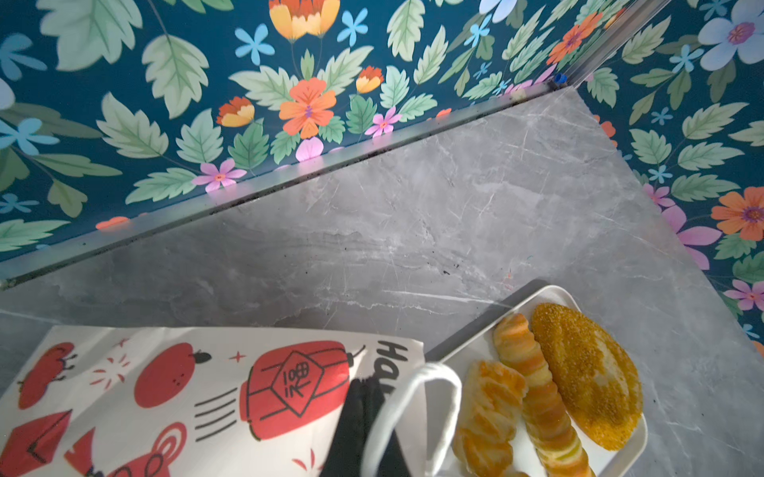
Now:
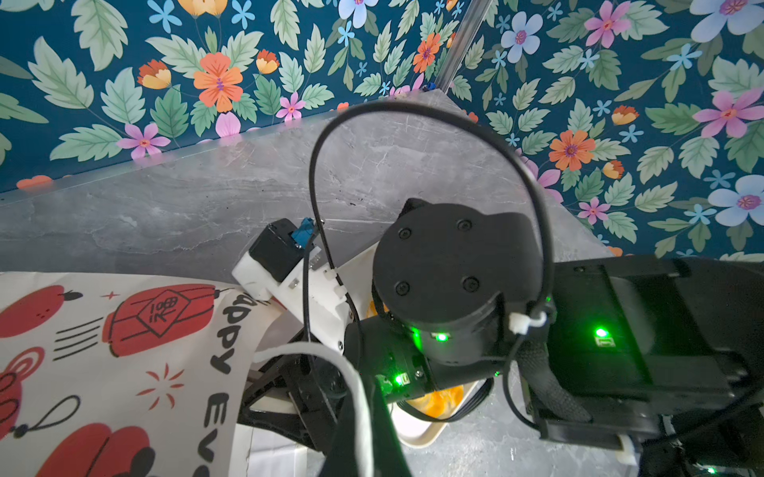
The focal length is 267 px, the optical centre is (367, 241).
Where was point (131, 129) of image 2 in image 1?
[207, 167]
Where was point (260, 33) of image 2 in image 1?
[370, 48]
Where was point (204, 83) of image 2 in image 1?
[291, 113]
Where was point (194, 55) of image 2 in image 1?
[284, 84]
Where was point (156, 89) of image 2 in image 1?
[236, 126]
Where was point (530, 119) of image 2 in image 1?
[702, 155]
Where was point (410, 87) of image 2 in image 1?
[532, 81]
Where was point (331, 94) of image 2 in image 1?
[434, 103]
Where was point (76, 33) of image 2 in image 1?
[149, 83]
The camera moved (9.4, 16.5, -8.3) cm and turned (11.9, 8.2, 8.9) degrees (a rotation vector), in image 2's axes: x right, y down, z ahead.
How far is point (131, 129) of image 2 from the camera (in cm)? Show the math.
In image 1: (207, 167)
Lens distortion: small
Corrected for the turn = (207, 167) rotated by (-11.9, -8.2, -8.9) degrees = (149, 250)
Shift in y = 250 - 129 = 121 px
Pixels from centre = 250 - 241 = 9 px
Depth = (focal length * move down - pixels from centre * move ahead) / shift = (267 * 16.5 - 9 * (-8.3)) / 121 = (4405.5 - (-74.7)) / 121 = 4480.2 / 121 = 37.0 cm
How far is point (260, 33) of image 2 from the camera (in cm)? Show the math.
In image 1: (370, 48)
Lens distortion: small, but non-square pixels can throw off triangulation
Estimated depth ~ 39.9 cm
